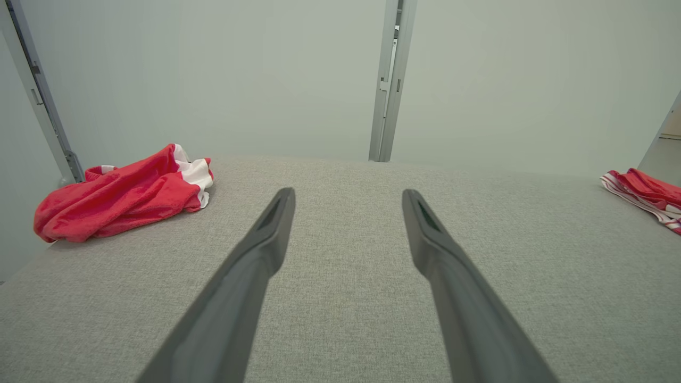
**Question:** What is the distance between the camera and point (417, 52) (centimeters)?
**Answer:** 73.0 cm

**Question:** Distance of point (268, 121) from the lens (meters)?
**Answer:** 0.810 m

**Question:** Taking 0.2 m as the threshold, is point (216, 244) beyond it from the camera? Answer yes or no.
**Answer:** yes

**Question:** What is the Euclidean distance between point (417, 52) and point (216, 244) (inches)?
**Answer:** 28.2 in

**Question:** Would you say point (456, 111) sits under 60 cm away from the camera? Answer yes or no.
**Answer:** no

